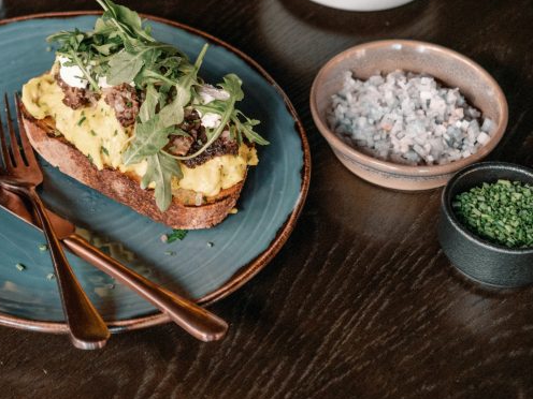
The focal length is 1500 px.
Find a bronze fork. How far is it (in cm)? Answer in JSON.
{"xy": [26, 183], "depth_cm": 91.3}
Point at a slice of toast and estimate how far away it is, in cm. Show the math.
Position in the image: (127, 182)
Endpoints: (26, 133), (219, 221)
Apparent span = √((219 - 26)² + (221 - 133)²) = 212 px
Physical span ≈ 12.8 cm
Depth = focal length × physical span / apparent span = 1500 × 12.8 / 212 = 90.6 cm
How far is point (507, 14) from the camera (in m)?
1.079
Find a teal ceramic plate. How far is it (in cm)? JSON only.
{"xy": [2, 242], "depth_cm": 88.6}
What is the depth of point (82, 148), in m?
0.908
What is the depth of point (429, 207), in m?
0.928
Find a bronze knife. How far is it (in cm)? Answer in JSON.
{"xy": [87, 250], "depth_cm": 86.7}
